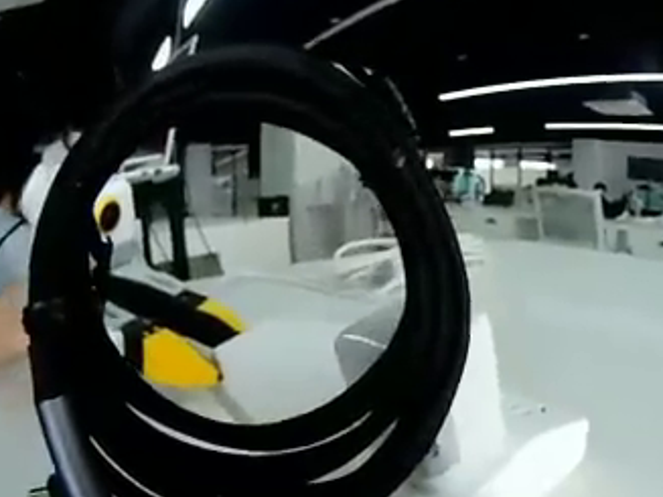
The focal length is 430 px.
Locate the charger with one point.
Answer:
[489,396]

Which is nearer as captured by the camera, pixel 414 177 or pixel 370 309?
pixel 414 177

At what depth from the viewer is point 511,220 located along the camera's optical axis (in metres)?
2.58

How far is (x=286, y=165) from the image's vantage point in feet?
15.99

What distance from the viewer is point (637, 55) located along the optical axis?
3.23m

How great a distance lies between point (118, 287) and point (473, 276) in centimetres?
43.5

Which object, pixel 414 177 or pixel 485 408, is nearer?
pixel 414 177

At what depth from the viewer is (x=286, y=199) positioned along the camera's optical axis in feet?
16.08

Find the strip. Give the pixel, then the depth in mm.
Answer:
(536, 447), 115 mm

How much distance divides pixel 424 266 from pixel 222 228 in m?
2.16

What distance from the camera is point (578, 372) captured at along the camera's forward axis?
0.25m

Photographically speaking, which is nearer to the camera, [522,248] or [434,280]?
[434,280]

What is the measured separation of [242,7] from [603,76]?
12.421ft

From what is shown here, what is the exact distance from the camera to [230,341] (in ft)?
0.94

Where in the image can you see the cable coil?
[428,315]

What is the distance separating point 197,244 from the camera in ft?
6.90

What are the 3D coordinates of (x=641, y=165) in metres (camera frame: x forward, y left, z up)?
(4.073, -3.522, 1.177)

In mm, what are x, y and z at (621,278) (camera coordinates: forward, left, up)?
(531, -423, -30)

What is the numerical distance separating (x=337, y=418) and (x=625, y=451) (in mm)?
166

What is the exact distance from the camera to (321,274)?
626 mm
